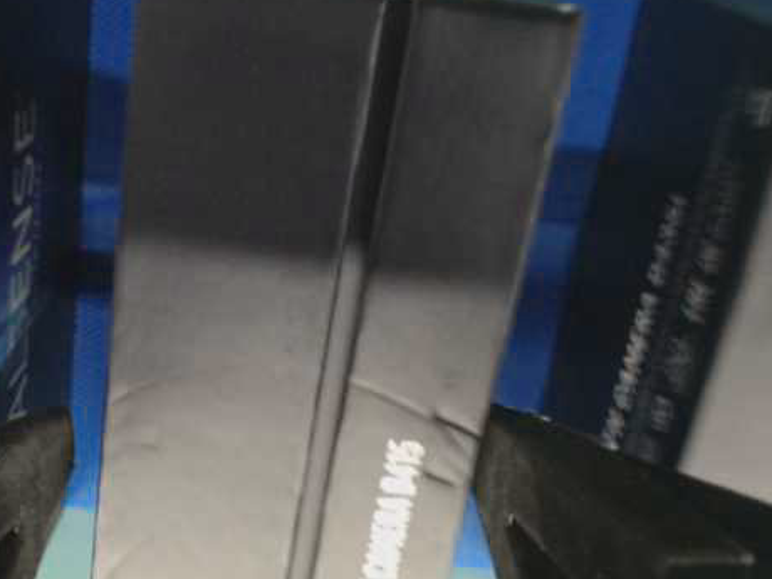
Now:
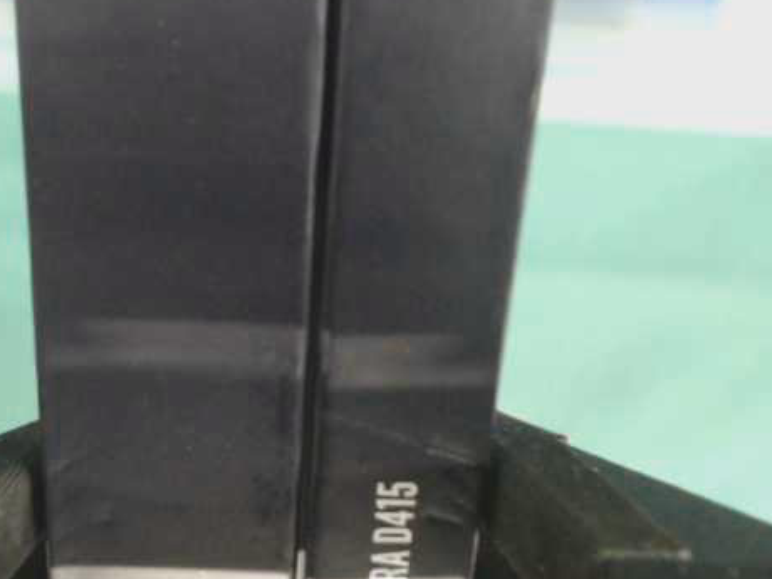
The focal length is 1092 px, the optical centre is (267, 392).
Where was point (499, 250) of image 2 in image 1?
moved
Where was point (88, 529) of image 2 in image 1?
moved
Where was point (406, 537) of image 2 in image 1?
moved
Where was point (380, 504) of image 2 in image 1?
moved
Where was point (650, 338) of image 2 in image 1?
out of view
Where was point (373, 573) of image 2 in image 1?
moved
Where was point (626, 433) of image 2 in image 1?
out of view
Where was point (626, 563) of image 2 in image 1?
on the gripper
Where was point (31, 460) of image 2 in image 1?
on the gripper
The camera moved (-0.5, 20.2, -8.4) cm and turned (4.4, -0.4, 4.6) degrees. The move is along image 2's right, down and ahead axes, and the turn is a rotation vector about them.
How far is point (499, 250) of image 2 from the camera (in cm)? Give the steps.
In image 1: it moved, so can't triangulate
Depth ≈ 11.2 cm
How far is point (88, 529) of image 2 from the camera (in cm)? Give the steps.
In image 1: it moved, so can't triangulate
Depth ≈ 12.8 cm
